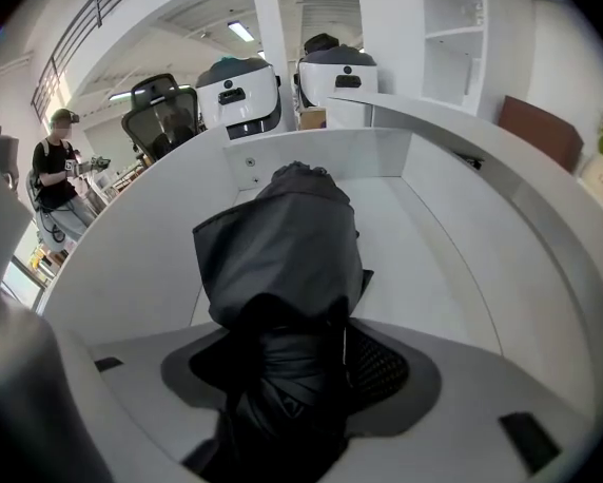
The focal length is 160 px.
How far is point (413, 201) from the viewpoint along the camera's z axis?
0.200m

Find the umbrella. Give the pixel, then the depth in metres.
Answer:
(283, 251), 0.084 metres

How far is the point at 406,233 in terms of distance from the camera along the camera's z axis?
167 mm

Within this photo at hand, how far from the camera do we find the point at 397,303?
12.1 cm

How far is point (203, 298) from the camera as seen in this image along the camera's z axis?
142 mm

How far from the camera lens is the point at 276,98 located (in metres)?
0.830

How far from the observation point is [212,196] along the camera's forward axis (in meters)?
0.182

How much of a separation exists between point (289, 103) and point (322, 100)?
0.255m

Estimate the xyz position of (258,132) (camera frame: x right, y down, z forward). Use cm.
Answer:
(-28.3, -73.5, 92.2)

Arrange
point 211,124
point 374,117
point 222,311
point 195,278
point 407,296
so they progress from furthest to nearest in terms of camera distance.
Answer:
point 211,124 > point 374,117 > point 195,278 > point 407,296 > point 222,311

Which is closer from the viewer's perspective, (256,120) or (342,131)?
(342,131)

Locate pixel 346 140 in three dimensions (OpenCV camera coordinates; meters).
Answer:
(0.067, -0.149, 0.209)

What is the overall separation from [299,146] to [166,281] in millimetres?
234

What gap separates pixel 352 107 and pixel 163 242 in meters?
0.348

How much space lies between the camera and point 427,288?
4.83 inches

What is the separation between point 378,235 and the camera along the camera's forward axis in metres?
0.171

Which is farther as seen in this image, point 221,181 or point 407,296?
point 221,181

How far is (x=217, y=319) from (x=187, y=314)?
0.289ft
